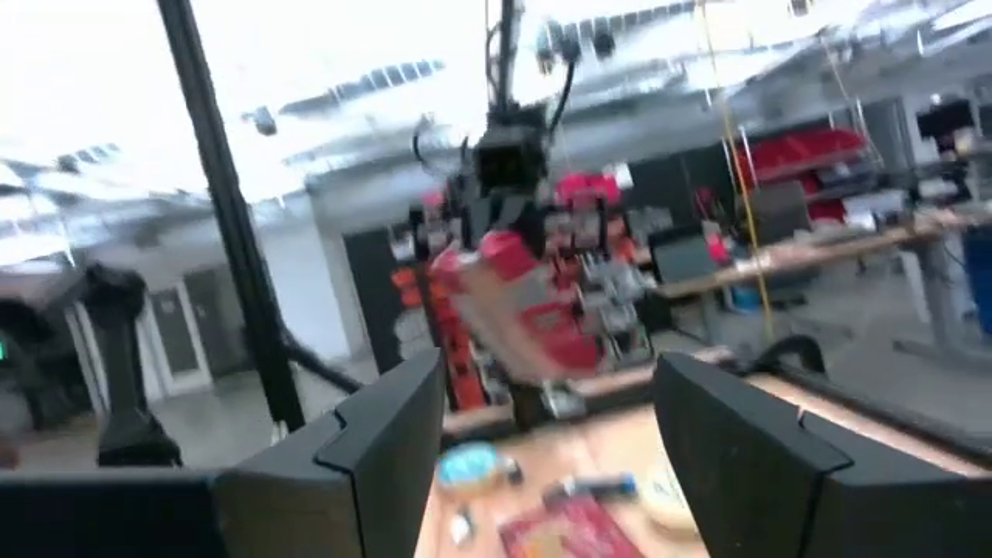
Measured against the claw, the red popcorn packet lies right.
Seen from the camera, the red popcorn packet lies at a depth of 0.460 m.
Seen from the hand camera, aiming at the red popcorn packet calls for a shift down.
